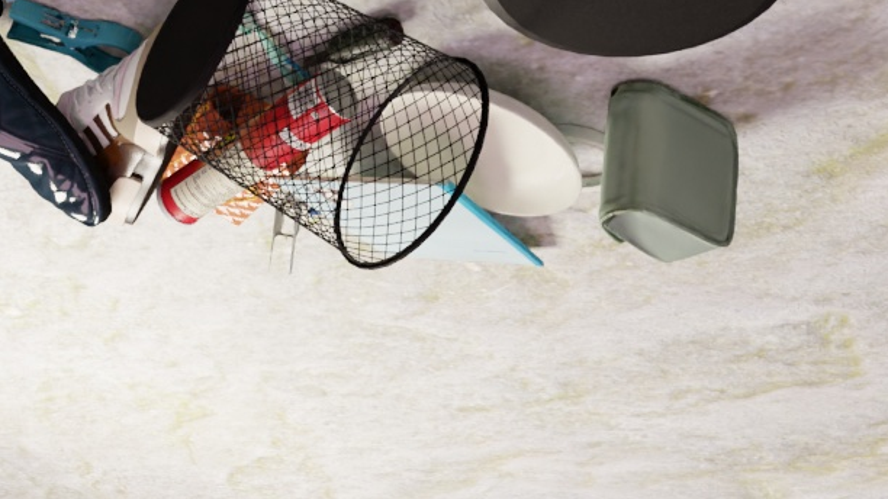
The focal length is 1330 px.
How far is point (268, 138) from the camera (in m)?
1.165
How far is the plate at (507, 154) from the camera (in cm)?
115.8
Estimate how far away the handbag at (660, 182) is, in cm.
107.4
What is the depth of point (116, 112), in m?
1.120
